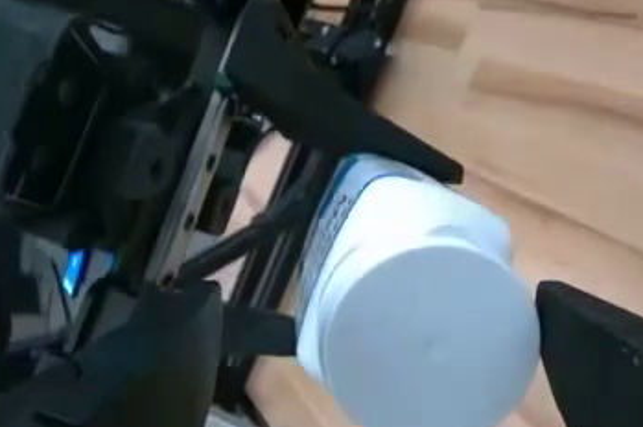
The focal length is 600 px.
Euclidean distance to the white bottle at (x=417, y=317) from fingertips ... 0.6 cm
